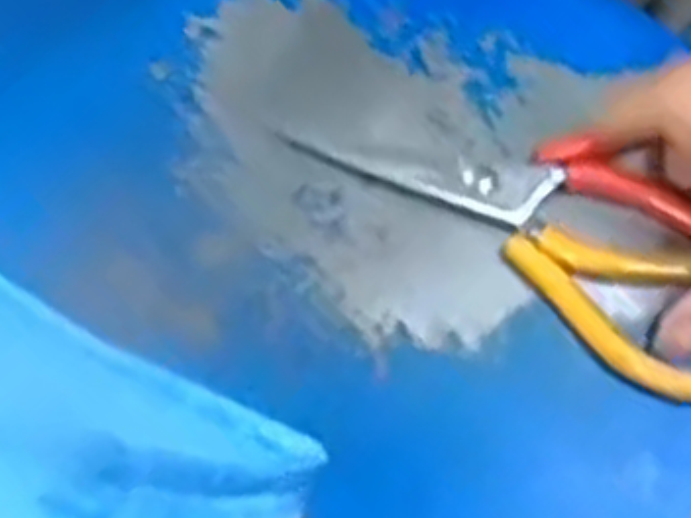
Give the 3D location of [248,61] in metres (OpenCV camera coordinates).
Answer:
(-0.035, -0.070, 0.508)

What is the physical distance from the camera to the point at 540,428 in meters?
0.478

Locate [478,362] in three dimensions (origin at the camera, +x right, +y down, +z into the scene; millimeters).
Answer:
(45, 35, 481)

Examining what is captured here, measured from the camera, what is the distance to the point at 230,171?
0.496m

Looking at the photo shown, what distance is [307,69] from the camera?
50.6 cm

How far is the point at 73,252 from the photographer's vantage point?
490 millimetres

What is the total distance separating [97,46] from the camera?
508 mm

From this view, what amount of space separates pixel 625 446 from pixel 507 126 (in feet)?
0.389

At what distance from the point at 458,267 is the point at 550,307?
35 millimetres

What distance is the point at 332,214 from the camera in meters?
0.494

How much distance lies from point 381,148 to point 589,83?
7.7 centimetres

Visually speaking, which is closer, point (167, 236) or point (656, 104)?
point (656, 104)

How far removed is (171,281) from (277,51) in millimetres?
91

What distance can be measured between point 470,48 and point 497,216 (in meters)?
0.067

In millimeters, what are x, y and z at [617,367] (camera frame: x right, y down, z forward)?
(91, 36, 472)

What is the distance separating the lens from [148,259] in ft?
1.609

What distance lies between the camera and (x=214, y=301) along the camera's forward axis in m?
0.488

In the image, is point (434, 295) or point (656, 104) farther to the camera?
point (434, 295)

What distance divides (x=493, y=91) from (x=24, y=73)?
0.166 metres

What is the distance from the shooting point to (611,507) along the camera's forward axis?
1.555 ft
